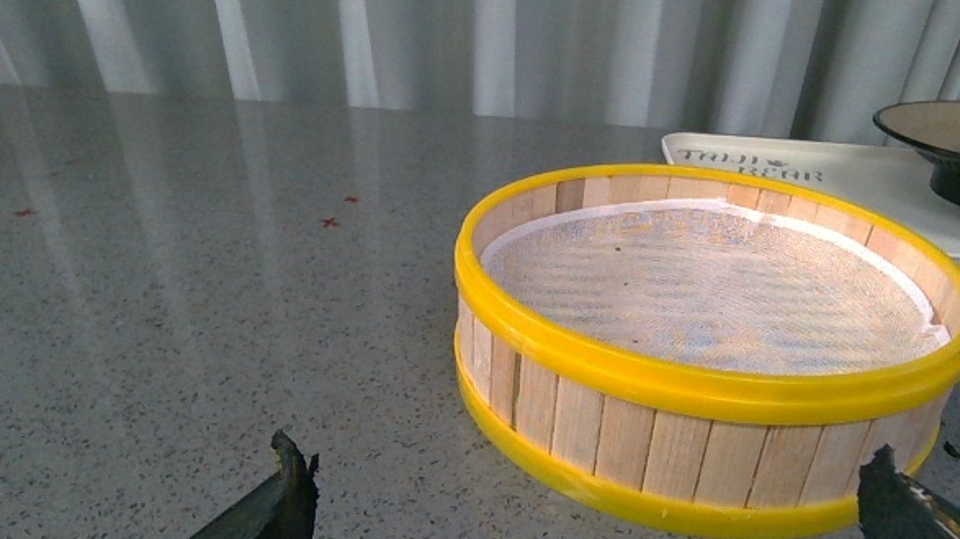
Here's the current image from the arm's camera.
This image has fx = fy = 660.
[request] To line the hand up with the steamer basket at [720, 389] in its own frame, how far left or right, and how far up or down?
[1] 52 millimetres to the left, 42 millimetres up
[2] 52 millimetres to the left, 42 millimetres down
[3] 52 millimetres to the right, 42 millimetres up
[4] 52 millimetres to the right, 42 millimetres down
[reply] 4
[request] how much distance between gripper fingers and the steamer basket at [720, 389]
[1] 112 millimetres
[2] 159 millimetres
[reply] 1
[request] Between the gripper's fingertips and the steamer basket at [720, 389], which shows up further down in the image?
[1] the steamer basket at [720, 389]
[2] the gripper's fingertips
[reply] 2
